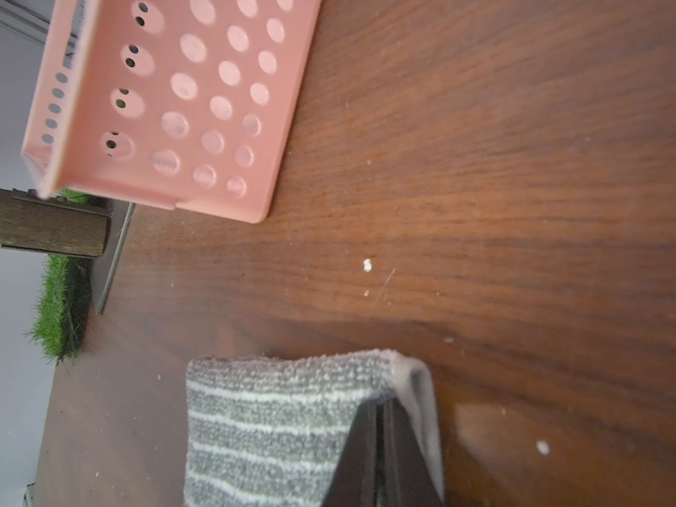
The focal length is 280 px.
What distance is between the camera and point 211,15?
129mm

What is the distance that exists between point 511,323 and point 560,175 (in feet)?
0.141

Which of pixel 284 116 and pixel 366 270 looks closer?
pixel 366 270

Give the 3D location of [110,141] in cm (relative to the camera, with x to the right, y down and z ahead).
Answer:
(-8.4, -3.9, 11.6)

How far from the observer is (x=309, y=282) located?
0.470 ft

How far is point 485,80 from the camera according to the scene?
0.096 meters

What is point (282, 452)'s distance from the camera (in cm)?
11.6

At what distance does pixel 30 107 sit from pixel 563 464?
50.6cm

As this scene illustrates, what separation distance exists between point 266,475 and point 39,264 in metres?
0.718

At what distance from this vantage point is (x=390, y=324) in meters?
0.110

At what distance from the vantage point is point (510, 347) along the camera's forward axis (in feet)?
0.265

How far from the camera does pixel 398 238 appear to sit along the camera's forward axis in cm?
11.2

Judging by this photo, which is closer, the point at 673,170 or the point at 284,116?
the point at 673,170

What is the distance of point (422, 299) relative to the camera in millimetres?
102

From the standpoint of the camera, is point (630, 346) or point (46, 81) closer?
point (630, 346)

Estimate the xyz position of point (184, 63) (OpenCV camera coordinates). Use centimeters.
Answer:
(-6.3, -7.4, 12.6)

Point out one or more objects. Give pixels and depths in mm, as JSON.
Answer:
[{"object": "pink basket", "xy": [173, 109], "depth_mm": 127}]

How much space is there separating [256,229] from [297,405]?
103 mm
